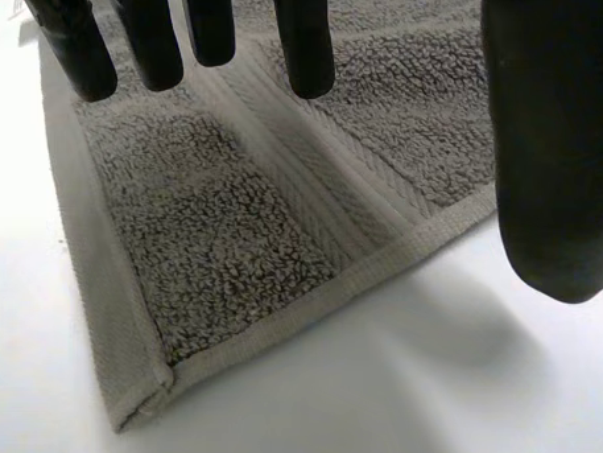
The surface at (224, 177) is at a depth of 196 mm.
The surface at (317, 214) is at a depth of 178 mm.
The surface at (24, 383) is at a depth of 163 mm.
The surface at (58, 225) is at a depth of 202 mm.
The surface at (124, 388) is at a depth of 151 mm.
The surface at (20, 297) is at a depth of 185 mm.
